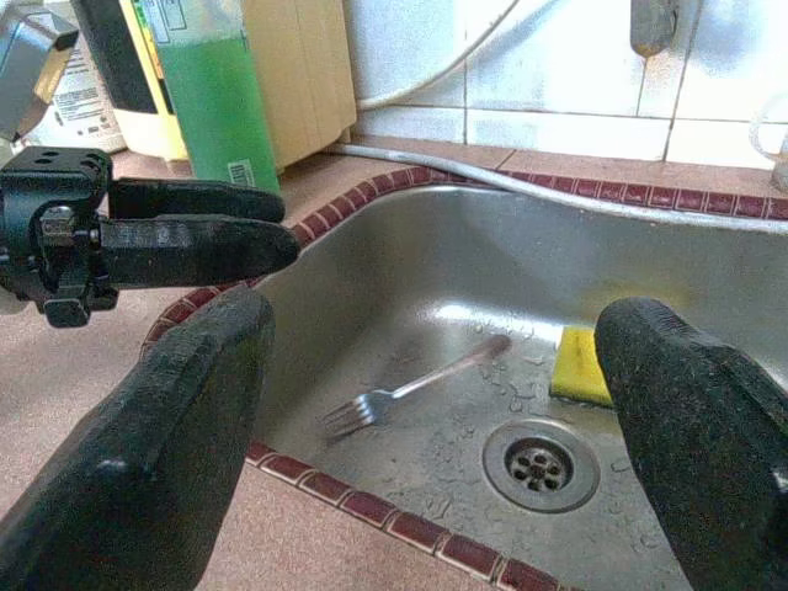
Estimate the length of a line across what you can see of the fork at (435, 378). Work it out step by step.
Actual size ≈ 19.2 cm
Edge pixels: (325, 428), (509, 346)
Size in pixels = √((509 − 325)² + (428 − 346)²) = 201 px
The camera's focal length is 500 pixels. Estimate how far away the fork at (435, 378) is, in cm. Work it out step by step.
Distance = focal length × actual size / size in pixels = 500 × 19.2 / 201 = 47.8 cm
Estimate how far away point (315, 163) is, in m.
0.508
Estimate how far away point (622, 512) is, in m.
0.344
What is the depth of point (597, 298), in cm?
44.2
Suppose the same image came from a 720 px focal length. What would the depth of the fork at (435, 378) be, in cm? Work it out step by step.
Distance = focal length × actual size / size in pixels = 720 × 19.2 / 201 = 68.8 cm
